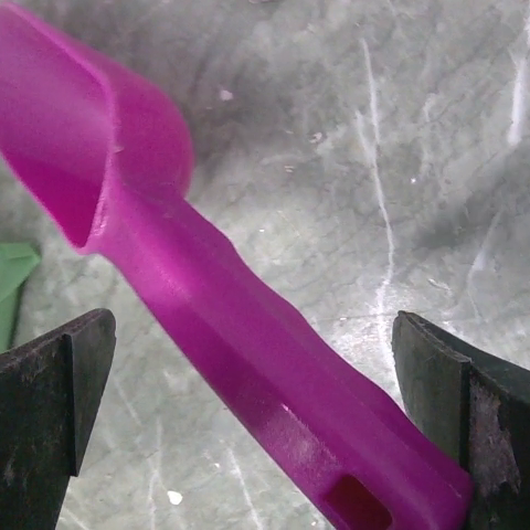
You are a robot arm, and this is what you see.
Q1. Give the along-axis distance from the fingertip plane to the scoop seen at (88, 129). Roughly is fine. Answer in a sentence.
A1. For the fingertips to be even with the scoop seen at (88, 129), the arm must advance 6 cm.

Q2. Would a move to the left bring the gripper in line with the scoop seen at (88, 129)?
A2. Yep

